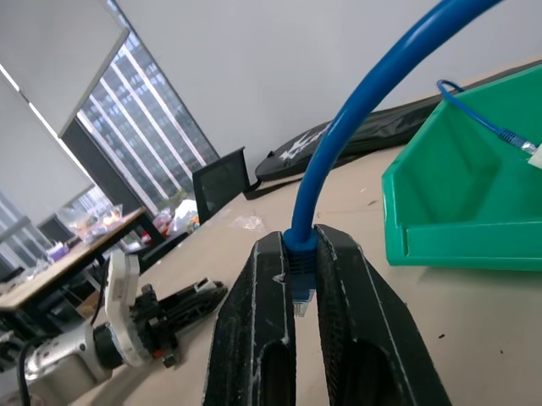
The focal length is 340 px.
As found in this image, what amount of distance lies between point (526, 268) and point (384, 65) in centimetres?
15.7

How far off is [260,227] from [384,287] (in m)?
0.41

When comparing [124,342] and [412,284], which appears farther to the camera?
[124,342]

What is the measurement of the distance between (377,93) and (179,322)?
339 millimetres

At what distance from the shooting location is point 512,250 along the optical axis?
168 millimetres

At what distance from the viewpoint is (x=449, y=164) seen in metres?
0.27

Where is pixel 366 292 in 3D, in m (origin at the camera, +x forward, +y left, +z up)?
(0.067, -0.020, -0.018)

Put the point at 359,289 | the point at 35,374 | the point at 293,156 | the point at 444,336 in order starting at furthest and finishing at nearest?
the point at 293,156 > the point at 35,374 > the point at 444,336 > the point at 359,289

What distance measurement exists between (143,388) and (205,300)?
99mm

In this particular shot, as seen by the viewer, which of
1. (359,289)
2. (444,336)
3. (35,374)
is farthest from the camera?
(35,374)

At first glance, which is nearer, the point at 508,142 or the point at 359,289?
the point at 359,289

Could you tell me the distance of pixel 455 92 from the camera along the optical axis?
322mm

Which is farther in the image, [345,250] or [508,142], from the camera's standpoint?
[508,142]

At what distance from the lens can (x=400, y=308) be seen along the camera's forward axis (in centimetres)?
6.5

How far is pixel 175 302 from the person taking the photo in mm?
360

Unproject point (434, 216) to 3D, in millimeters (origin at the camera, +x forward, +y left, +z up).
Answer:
(244, -123, -10)

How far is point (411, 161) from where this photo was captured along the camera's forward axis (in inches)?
9.55

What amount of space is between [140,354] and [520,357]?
298mm

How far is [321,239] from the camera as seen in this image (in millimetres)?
86

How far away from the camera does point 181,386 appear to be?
0.29m

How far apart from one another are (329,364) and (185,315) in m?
0.31

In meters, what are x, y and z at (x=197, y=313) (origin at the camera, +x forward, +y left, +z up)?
(0.358, 0.075, -0.119)

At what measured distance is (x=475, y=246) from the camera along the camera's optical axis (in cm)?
18.3
